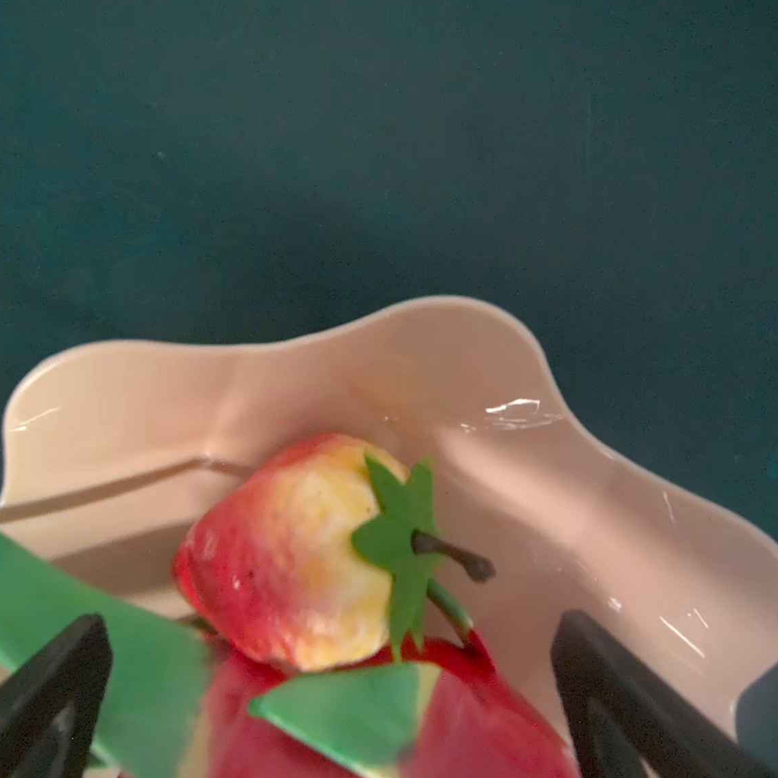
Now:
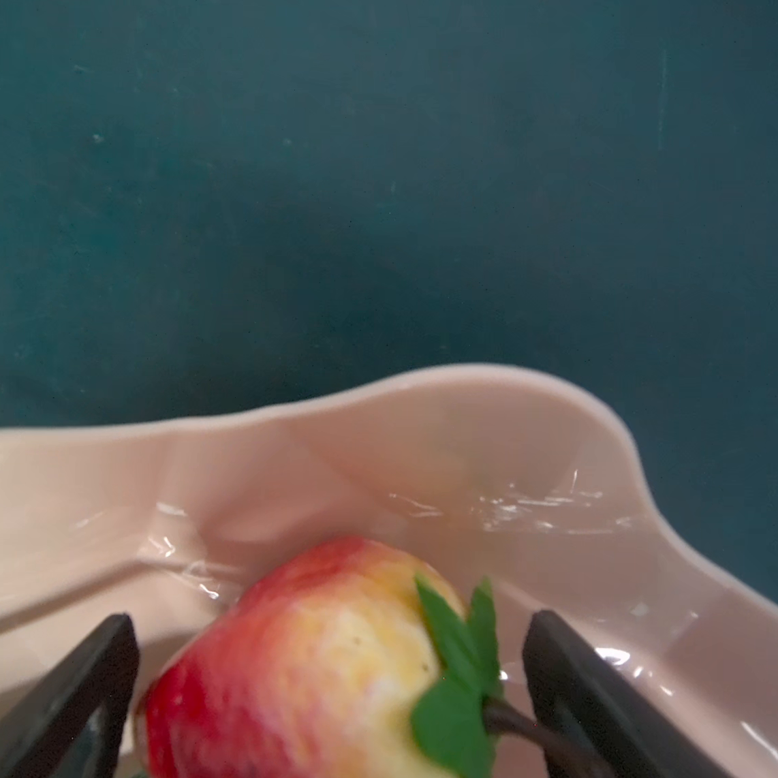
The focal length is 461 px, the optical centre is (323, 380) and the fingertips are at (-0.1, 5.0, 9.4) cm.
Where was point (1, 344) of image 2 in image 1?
[83, 313]
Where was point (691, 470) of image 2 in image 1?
[620, 410]
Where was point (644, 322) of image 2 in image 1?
[580, 297]
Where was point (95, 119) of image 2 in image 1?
[160, 141]
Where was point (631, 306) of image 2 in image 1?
[570, 284]
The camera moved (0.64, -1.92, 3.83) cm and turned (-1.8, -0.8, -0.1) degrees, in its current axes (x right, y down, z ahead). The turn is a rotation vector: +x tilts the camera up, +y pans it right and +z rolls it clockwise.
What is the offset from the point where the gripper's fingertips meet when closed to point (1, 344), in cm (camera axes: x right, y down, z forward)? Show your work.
Match in image 1: (83, 313)
Lens distortion: small
With the camera's turn undone = (83, 313) rotated by (1.8, 0.8, 0.1) degrees = (90, 298)
Parallax in x = 90 - 1 = 89 px
Pixels from centre = 90 - 323 = -233 px
Depth = (focal length * move right - pixels from centre * move ahead) / parallax = (461 * 0.64 - (-233) * 3.83) / 89 = (295.04 - (-892.39)) / 89 = 1187.43 / 89 = 13.3 cm
Right of the camera = (x - centre x) * depth / focal length = (1 - 323) * 13.3 / 461 = -9.3 cm
Down from the camera = (y - centre y) * depth / focal length = (344 - 380) * 13.3 / 461 = -1.0 cm
Offset = (right, down, depth) - fingertips = (-9.3, -1.0, 13.3) - (-0.1, 5.0, 9.4) = (-9.2, -6.0, 3.9) cm
Would the fingertips close on that exact spot? no
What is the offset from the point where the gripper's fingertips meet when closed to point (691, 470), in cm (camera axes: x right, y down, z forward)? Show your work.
Match in image 1: (620, 410)
Lens distortion: small
With the camera's turn undone = (620, 410) rotated by (1.8, 0.8, 0.1) degrees = (629, 396)
Parallax in y = 396 - 470 = -74 px
Pixels from centre = 396 - 380 = 16 px
Depth = (focal length * move down - pixels from centre * move ahead) / parallax = (461 * (-1.92) - 16 * 3.83) / (-74) = (-885.12 - 61.28) / (-74) = -946.4 / (-74) = 12.8 cm
Right of the camera: about 10.2 cm
Down from the camera: about 2.3 cm
Offset = (right, down, depth) - fingertips = (10.2, 2.3, 12.8) - (-0.1, 5.0, 9.4) = (10.3, -2.7, 3.4) cm
Would the fingertips close on that exact spot? no
